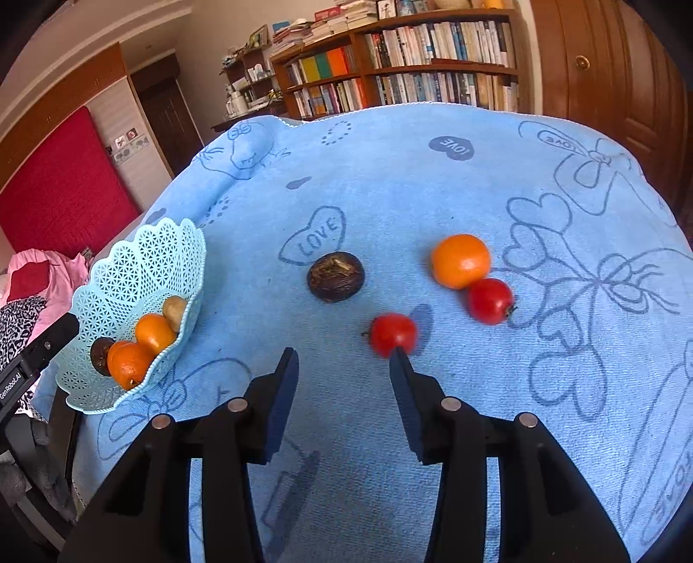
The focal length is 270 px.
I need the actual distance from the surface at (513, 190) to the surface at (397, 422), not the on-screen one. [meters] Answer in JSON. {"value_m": 0.240}
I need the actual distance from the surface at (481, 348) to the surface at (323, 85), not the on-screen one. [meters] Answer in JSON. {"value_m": 1.830}
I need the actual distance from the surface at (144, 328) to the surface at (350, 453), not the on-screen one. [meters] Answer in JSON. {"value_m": 0.184}
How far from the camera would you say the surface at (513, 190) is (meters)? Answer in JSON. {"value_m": 0.219}
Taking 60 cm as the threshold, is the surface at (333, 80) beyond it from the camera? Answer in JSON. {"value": true}
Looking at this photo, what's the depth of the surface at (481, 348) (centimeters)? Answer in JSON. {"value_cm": 14.0}
